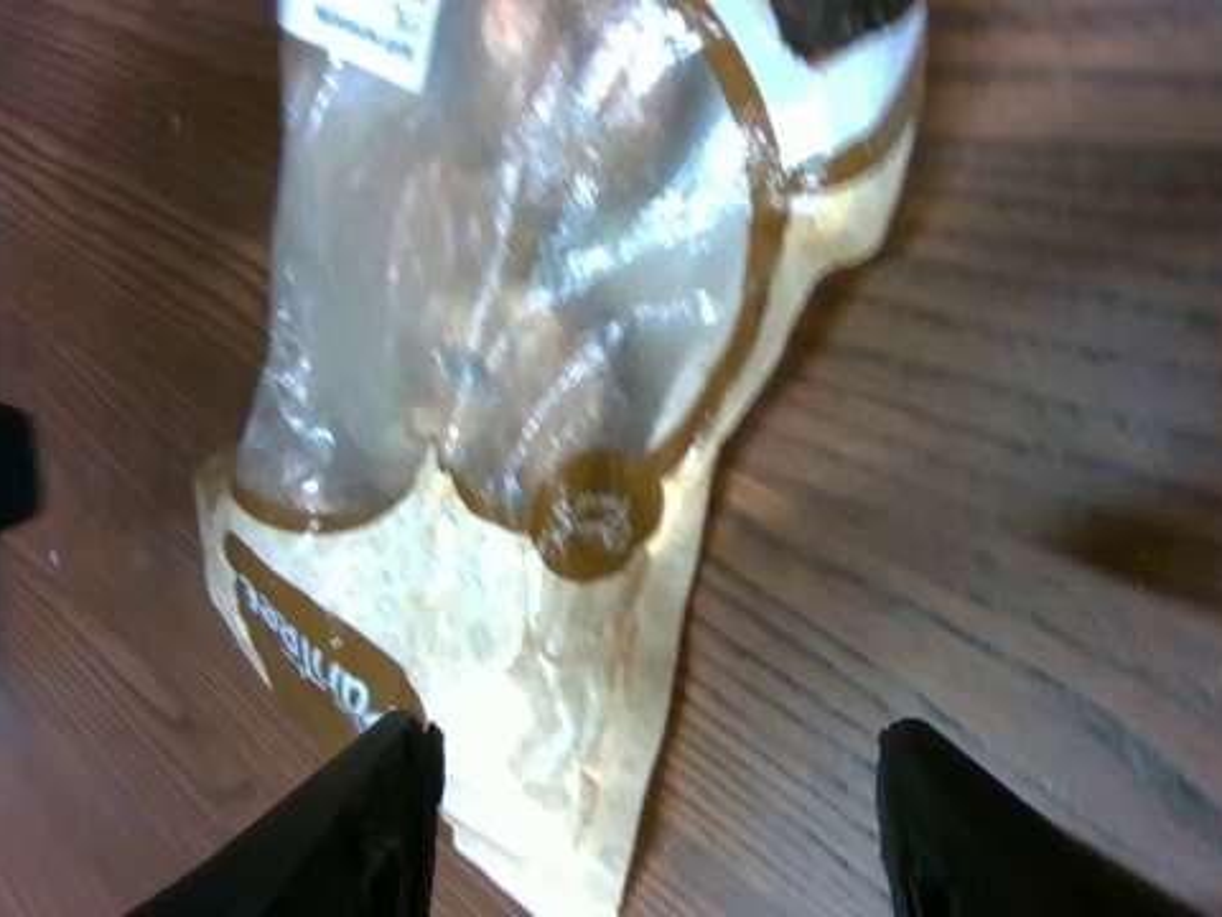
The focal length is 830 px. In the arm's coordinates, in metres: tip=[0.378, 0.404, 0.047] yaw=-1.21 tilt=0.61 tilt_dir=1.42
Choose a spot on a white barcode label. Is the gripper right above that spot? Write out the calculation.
White barcode label: at (365, 36)
Where the gripper would land: (840, 626)
Error right in the picture ~ -0.074 m
Error up in the picture ~ 0.098 m
Picture right, in the arm's axes = (cos(yaw), sin(yaw)) = (cos(-1.21), sin(-1.21)) = (0.353, -0.936)
Picture up, in the arm's axes = (-sin(yaw), cos(yaw)) = (0.936, 0.353)
Move = error right * picture right + error up * picture up = -0.074 * (0.353, -0.936) + 0.098 * (0.936, 0.353) = (0.066, 0.104) m
Goal = tip + move = (0.378, 0.404) + (0.066, 0.104) = (0.444, 0.508) m
Length of the move = sqrt(0.066**2 + 0.104**2) = 0.123 m
Lined up (within 0.02 m)? 0.123 >= 0.02, so no
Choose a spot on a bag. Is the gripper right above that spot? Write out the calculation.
Bag: at (591, 174)
Where the gripper would land: (840, 626)
Error right in the picture ~ -0.030 m
Error up in the picture ~ 0.072 m
Picture right, in the arm's axes = (cos(yaw), sin(yaw)) = (cos(-1.21), sin(-1.21)) = (0.353, -0.936)
Picture up, in the arm's axes = (-sin(yaw), cos(yaw)) = (0.936, 0.353)
Move = error right * picture right + error up * picture up = -0.030 * (0.353, -0.936) + 0.072 * (0.936, 0.353) = (0.057, 0.053) m
Goal = tip + move = (0.378, 0.404) + (0.057, 0.053) = (0.435, 0.457) m
Length of the move = sqrt(0.057**2 + 0.053**2) = 0.078 m
Lined up (within 0.02 m)? 0.078 >= 0.02, so no
